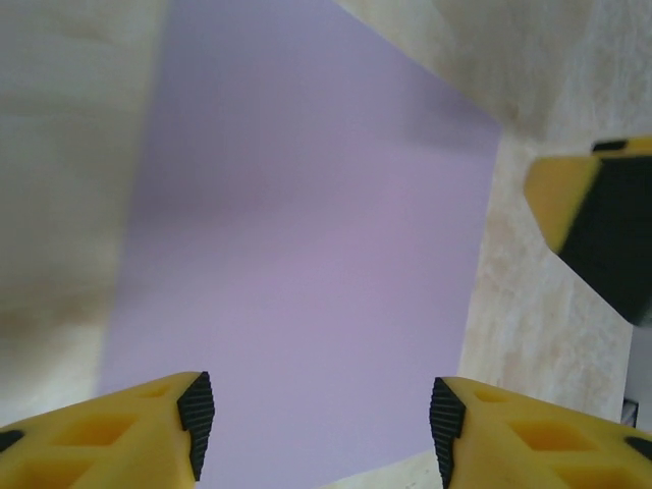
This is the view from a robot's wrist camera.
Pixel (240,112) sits 5.2 in from the camera.
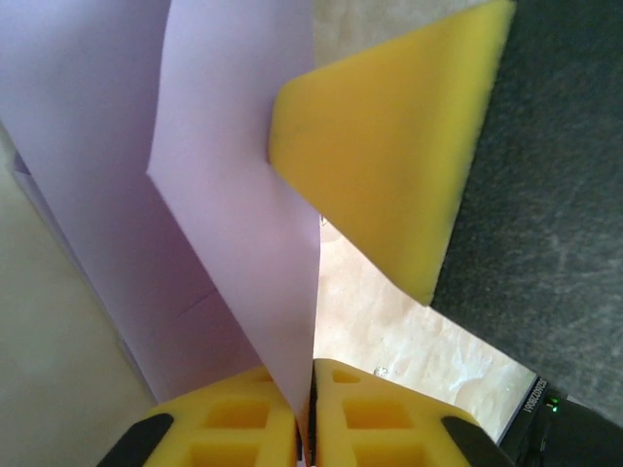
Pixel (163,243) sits 3.2 in from the camera.
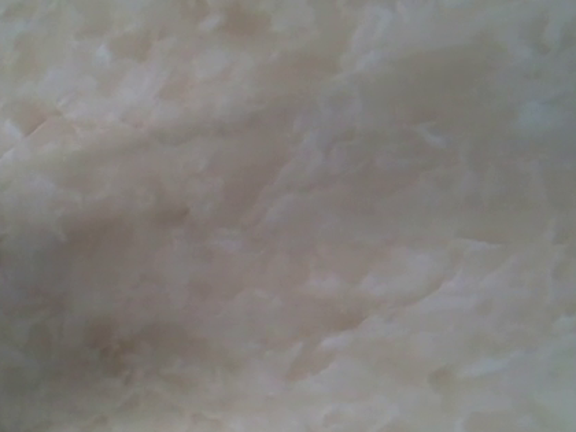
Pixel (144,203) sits 12.9 in from the camera.
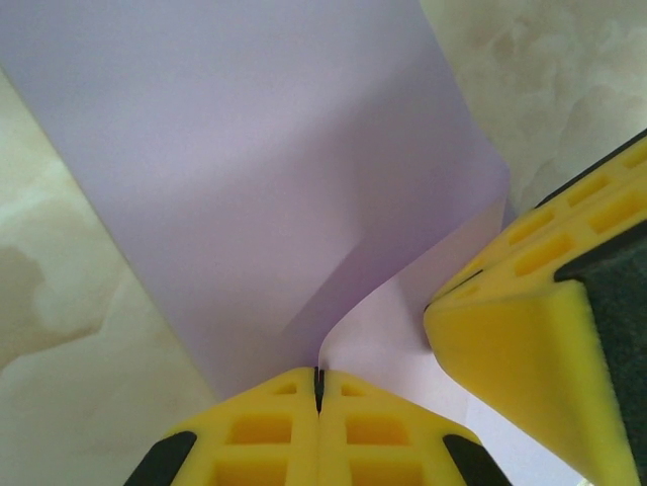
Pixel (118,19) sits 3.4 in from the camera.
